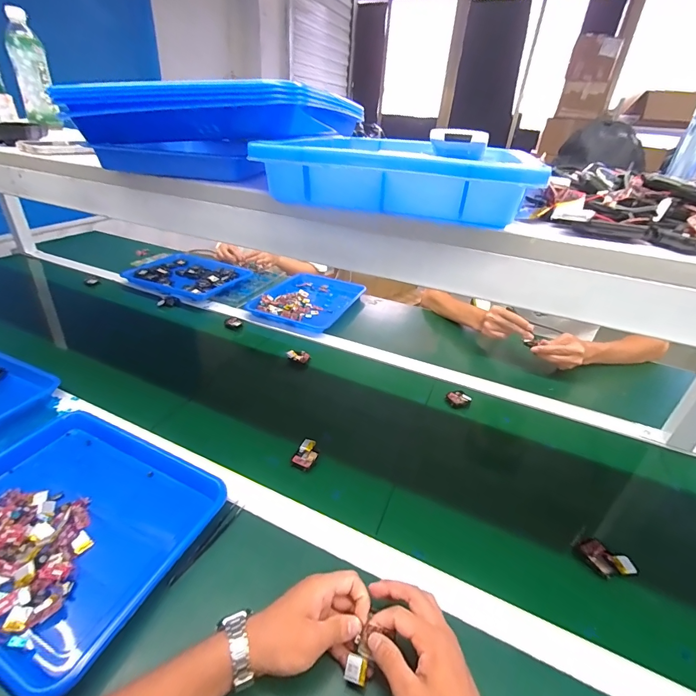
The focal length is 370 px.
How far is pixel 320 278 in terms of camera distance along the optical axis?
45.61 inches

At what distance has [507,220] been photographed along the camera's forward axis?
0.26m

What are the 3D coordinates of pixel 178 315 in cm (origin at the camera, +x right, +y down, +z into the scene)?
(-45.8, -9.1, 98.4)

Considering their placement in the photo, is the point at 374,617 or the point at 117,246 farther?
the point at 117,246

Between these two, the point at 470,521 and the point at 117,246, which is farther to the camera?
the point at 117,246

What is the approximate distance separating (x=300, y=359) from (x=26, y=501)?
0.48 metres

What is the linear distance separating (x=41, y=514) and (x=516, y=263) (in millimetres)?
611

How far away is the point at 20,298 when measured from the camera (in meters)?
1.29

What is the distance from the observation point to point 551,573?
19.27 inches

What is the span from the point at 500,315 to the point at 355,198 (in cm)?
64.7

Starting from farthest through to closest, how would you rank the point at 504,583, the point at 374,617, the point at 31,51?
1. the point at 31,51
2. the point at 504,583
3. the point at 374,617

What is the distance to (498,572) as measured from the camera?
51.0 centimetres

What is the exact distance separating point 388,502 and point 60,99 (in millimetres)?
595

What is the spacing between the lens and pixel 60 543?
0.44 m

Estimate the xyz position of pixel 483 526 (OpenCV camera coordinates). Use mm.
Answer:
(190, 248, 540)

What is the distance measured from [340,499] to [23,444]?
0.47 metres

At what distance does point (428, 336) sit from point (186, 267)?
786 millimetres

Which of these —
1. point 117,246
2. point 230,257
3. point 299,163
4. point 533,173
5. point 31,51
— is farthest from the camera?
point 117,246

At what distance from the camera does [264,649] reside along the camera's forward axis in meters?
0.34

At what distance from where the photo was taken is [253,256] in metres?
1.18

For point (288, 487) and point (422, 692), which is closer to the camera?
point (422, 692)

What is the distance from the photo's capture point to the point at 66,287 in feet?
4.29

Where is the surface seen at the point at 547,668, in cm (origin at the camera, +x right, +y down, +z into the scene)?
(19.8, 31.8, 39.3)
